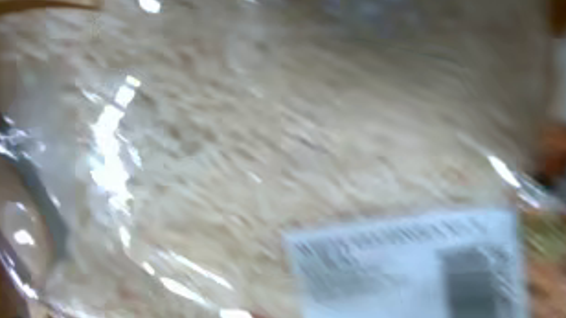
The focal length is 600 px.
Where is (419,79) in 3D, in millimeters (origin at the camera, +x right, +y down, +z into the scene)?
(26, -15, 109)

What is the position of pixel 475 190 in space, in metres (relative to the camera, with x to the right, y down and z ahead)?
(0.039, 0.006, 0.118)

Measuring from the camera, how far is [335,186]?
0.122 meters

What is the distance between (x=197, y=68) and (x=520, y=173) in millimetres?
66

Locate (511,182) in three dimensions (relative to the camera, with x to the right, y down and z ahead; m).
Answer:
(0.046, 0.005, 0.116)

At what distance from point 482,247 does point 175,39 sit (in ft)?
0.245

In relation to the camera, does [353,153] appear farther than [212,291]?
No

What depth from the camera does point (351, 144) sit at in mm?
117

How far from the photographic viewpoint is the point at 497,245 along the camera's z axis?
0.401 ft

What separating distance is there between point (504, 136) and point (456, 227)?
0.022 metres

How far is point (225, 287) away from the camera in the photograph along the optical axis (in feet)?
0.451

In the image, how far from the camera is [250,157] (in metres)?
0.121

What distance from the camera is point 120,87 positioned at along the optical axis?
0.378 feet

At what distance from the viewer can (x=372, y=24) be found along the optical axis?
0.106 m

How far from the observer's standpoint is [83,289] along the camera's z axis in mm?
137

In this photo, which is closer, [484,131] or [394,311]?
[484,131]

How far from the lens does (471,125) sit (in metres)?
0.112

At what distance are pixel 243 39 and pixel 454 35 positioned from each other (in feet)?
0.126
